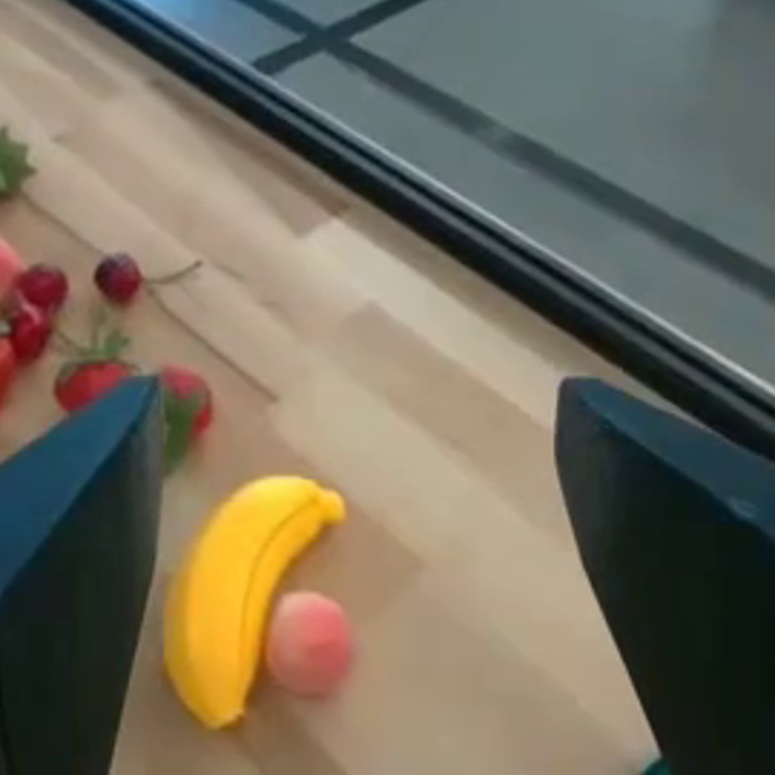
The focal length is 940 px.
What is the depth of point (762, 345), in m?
1.62
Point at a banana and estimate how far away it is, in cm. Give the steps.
Pixel: (239, 578)
Endpoints: (178, 699), (292, 477)
Apparent size = √((292 - 178)² + (699 - 477)²) = 250 px
Actual size ≈ 8.7 cm
Depth = focal length × actual size / apparent size = 940 × 8.7 / 250 = 32.7 cm
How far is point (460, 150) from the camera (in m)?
2.01
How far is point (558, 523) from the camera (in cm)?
37.3
